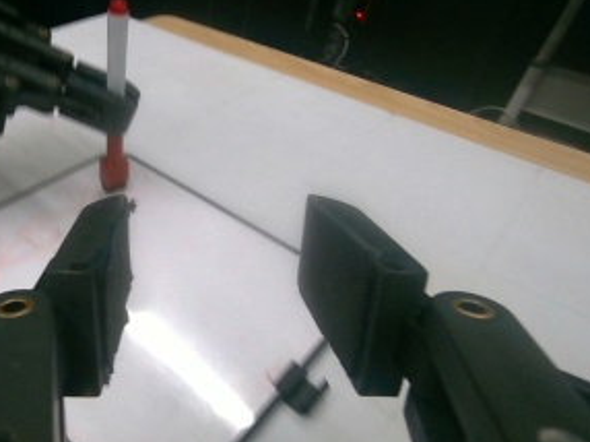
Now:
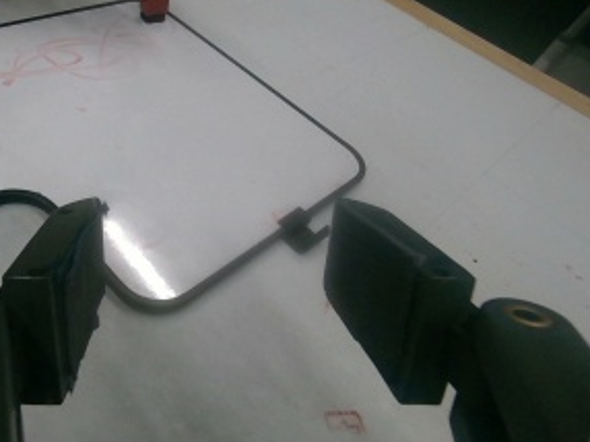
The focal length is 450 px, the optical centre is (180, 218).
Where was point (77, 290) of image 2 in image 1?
on the gripper
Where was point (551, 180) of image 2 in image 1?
[553, 261]
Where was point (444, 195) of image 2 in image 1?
hidden
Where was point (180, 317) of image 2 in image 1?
out of view
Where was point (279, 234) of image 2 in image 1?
[276, 398]
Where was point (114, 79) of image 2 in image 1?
hidden
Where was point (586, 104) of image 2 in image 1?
[569, 157]
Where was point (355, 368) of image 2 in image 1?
out of view
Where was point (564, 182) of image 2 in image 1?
[566, 260]
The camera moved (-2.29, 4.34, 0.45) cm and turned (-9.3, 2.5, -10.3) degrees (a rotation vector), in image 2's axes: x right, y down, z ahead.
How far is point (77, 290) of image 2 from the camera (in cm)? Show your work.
In image 1: it moves with the camera, so can't triangulate
Depth by eye ≈ 8.3 cm
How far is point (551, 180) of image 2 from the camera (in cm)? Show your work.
In image 1: (553, 261)
Lens distortion: small
With the camera's turn undone = (553, 261) rotated by (9.3, -2.5, 10.3) degrees = (510, 249)
Shift in y = 249 − 180 = 69 px
Pixels from centre = 249 − 218 = 31 px
Depth = (focal length × move down − pixels from centre × move ahead) ÷ shift = (450 × 4.34 − 31 × 0.45) ÷ 69 = (1953 − 13.95) ÷ 69 = 1939.05 ÷ 69 = 28.1 cm
